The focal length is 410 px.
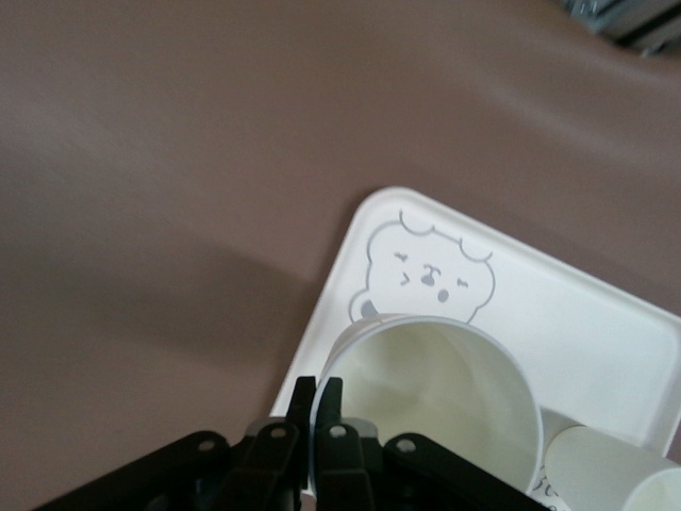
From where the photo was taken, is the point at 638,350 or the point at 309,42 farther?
the point at 638,350

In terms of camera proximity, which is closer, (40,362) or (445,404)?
(445,404)

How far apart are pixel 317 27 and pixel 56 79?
0.171m

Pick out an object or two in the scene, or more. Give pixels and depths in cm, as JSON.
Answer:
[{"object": "held cup", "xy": [431, 399], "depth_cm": 18.9}]

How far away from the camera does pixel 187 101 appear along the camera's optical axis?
270 millimetres

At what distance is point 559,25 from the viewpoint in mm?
308

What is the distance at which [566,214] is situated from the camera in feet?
1.034

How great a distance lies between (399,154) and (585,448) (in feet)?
0.806

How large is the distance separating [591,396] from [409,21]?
31.3 cm

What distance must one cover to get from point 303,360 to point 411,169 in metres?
0.153

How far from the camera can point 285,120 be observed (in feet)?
0.919

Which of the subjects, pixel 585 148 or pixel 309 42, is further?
pixel 585 148

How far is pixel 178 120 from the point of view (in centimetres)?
26.9

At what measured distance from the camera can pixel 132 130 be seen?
0.265 meters

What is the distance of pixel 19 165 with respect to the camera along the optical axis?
256 millimetres

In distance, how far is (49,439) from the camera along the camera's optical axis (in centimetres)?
26.4

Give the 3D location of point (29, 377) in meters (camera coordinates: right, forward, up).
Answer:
(-0.201, 0.261, -0.075)

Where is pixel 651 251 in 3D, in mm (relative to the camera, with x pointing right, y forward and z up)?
(247, 328, 7)
